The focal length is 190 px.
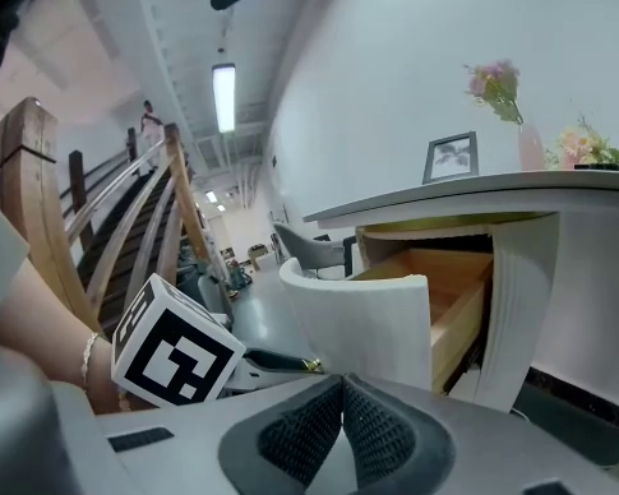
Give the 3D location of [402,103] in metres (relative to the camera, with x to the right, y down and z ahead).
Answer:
(0.385, -0.661, 0.714)

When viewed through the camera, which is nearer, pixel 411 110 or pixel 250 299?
pixel 411 110

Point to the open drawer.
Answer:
(369, 314)

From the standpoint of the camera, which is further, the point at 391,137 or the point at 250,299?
the point at 250,299

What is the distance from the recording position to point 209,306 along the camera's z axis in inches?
66.09

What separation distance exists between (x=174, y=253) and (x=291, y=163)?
162.8 cm

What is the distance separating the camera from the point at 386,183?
98.7cm

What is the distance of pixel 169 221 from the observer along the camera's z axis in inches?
68.85

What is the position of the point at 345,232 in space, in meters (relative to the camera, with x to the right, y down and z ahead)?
(0.291, -0.125, 1.576)

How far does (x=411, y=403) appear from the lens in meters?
0.060

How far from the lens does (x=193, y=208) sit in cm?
225.1

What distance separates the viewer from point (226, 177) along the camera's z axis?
4.534 meters

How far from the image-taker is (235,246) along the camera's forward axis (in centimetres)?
480.9

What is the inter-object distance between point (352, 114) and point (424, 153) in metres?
0.577

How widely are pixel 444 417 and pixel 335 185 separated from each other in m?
1.595

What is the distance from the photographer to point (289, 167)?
8.207 feet

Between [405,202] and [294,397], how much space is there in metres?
0.160

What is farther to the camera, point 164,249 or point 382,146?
point 164,249
